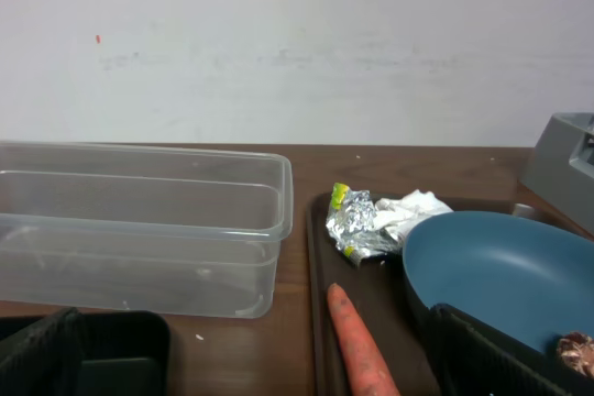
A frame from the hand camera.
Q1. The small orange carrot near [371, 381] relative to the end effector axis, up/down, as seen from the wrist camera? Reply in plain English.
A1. In the wrist view, the vertical jog that puts the tool tip in line with the small orange carrot near [371, 381] is 0.135 m down.

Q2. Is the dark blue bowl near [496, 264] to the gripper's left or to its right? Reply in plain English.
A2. In the photo, the dark blue bowl near [496, 264] is found to the right of the gripper.

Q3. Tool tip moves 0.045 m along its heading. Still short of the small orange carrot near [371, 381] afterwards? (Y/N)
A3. Y

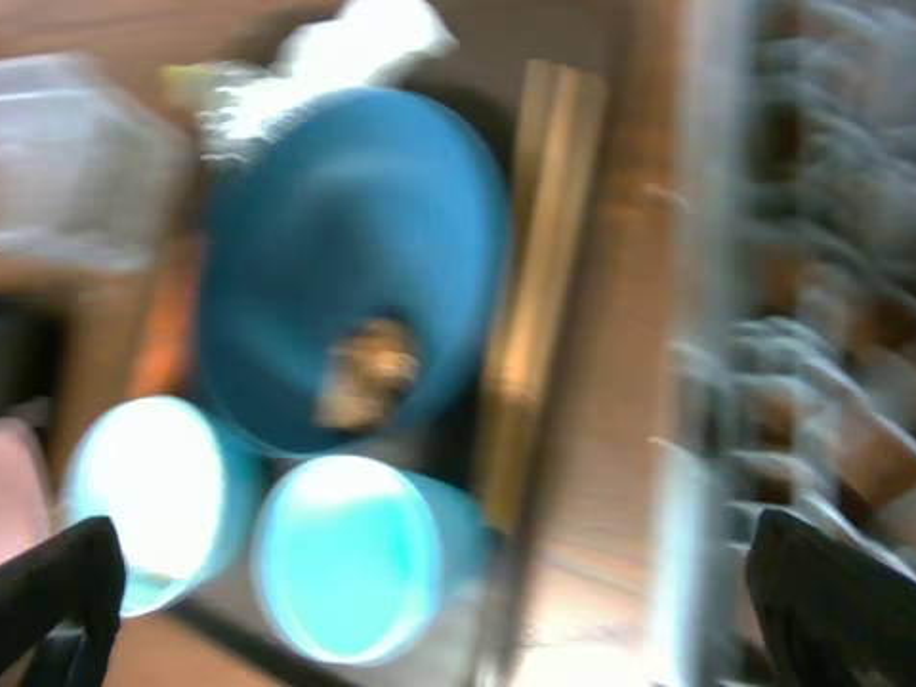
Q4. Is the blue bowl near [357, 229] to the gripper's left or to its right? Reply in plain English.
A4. In the photo, the blue bowl near [357, 229] is found to the left of the gripper.

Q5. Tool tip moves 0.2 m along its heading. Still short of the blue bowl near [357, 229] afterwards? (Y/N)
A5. Y

